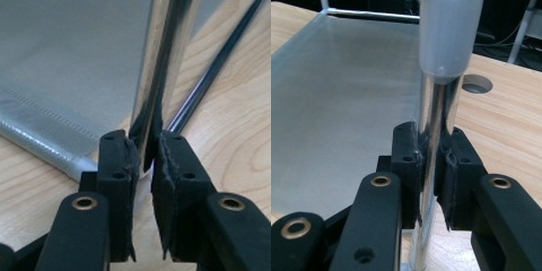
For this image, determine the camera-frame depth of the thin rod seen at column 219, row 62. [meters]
Around 0.21 m.

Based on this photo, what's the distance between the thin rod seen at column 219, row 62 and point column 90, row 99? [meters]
About 0.09 m.

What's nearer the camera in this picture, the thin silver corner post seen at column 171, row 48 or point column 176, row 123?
That would be the thin silver corner post seen at column 171, row 48.

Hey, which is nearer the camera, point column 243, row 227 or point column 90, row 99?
That would be point column 243, row 227.

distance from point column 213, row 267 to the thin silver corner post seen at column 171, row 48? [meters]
About 0.05 m.

